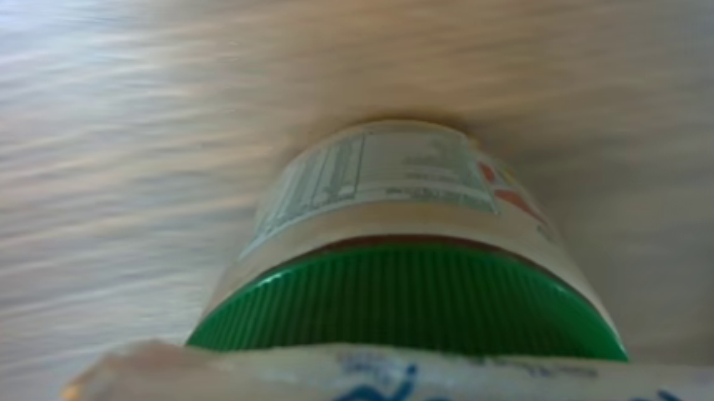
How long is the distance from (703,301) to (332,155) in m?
0.11

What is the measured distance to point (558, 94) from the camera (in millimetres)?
119

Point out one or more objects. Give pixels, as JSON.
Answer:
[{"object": "green lid", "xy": [406, 300]}]

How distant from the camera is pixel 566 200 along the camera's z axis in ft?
0.42

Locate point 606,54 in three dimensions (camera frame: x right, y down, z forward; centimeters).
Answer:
(5.5, -3.3, 11.5)

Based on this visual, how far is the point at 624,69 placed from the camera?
4.58 inches

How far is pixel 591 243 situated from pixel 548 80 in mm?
44

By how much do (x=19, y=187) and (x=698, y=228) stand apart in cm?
16.5

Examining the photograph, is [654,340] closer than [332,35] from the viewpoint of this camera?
No

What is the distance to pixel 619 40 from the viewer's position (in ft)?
0.38

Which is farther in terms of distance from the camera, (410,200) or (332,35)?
(332,35)

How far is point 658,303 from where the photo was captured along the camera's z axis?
0.458ft

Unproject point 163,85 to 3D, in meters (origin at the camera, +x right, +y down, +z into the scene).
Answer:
(-0.041, -0.024, 0.121)

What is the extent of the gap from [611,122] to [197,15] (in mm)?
94

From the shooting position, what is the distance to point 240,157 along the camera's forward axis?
12.7 centimetres

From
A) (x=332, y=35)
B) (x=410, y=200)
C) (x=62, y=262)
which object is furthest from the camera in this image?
(x=62, y=262)

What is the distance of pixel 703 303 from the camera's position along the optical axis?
5.48 inches

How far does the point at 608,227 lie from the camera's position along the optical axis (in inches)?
5.16
